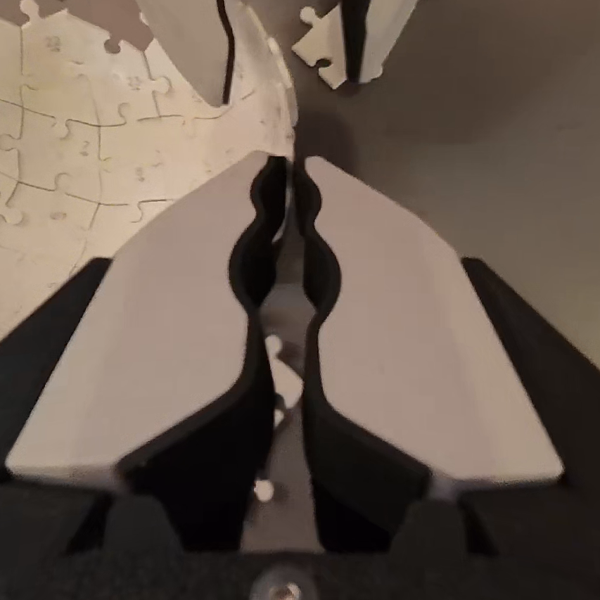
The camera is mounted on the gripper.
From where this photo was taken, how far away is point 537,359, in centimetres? That's 8.0cm.
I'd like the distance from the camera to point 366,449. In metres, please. 0.070m from the camera.
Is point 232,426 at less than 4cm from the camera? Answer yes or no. no
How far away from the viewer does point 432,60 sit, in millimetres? About 185mm.
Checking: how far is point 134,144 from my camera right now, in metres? Maybe 0.192m.
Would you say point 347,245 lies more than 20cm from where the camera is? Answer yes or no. no
